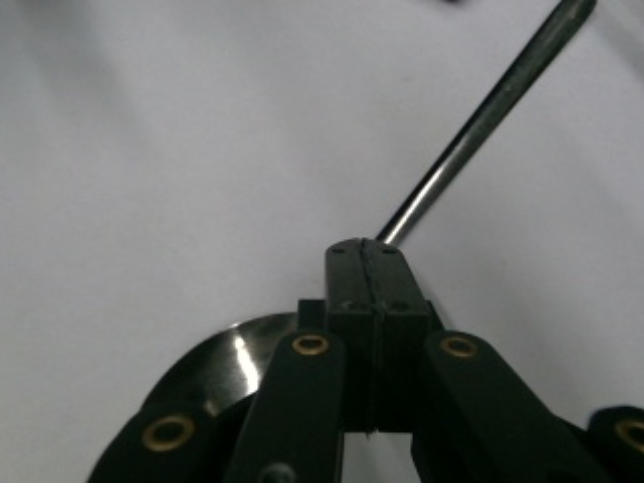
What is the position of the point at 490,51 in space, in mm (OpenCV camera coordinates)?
(53, -60, 137)

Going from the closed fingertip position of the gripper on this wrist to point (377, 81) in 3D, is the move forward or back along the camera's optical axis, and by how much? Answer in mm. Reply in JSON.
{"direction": "forward", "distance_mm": 21}

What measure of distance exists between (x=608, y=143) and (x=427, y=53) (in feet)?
0.195

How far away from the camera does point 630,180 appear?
0.403ft

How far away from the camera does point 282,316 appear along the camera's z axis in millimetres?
93

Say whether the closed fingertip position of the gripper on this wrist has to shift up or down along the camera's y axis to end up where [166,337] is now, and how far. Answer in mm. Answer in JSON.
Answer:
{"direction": "down", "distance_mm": 18}

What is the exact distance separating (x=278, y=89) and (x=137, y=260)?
65 mm

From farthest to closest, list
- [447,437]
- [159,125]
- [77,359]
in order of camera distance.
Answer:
1. [159,125]
2. [77,359]
3. [447,437]

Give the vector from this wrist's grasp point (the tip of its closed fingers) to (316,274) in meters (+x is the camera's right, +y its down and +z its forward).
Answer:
(-0.009, 0.002, 0.002)

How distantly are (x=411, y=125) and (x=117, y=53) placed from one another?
9.6cm

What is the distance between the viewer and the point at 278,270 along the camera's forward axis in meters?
0.115

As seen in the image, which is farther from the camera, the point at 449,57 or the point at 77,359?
the point at 449,57

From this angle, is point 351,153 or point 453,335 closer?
point 453,335

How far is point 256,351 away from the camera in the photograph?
0.086 metres

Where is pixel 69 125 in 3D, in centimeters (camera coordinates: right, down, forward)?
(-7.6, -3.5, 13.0)

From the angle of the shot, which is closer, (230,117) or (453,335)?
(453,335)

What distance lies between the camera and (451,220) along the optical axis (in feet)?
0.392

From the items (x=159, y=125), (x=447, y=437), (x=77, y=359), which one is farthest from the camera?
(x=159, y=125)

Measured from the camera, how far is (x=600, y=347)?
10.9cm

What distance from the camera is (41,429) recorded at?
10.3 cm

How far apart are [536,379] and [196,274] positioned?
0.089 m

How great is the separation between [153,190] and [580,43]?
13.8cm

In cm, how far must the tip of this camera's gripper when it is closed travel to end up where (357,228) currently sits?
1.2

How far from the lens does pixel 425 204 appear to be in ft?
0.397

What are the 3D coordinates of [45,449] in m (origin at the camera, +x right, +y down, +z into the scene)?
(-0.065, 0.049, 0.102)

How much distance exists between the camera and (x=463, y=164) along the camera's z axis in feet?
0.409

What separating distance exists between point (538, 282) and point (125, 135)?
4.83 inches
